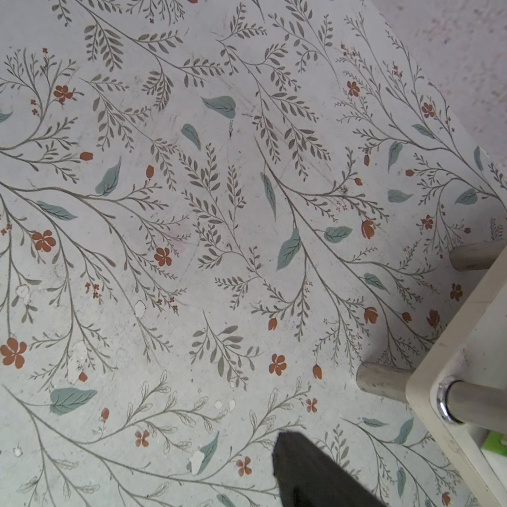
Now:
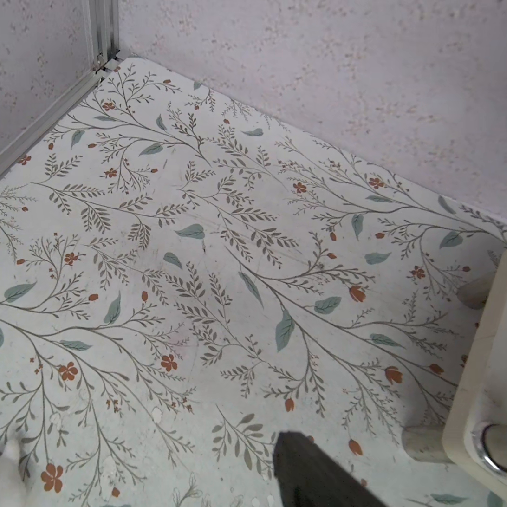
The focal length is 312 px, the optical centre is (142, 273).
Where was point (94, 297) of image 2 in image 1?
[88, 156]
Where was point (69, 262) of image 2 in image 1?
[60, 99]
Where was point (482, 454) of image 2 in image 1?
[439, 402]
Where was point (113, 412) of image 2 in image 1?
[91, 296]
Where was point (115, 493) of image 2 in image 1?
[82, 378]
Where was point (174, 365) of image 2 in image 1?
[168, 261]
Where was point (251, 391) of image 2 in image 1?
[240, 304]
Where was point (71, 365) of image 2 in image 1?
[48, 234]
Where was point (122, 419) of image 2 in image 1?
[101, 306]
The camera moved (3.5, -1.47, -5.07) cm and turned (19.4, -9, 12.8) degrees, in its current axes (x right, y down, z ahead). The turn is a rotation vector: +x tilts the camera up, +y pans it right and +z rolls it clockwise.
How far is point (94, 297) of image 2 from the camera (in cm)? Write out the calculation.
Same point in image 1: (88, 156)
Lens distortion: small, but non-square pixels can throw off triangulation
Estimated depth: about 30.1 cm
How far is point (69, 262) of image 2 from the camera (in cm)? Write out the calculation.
Same point in image 1: (60, 99)
Lens distortion: small, but non-square pixels can throw off triangulation
Estimated depth: about 31.5 cm
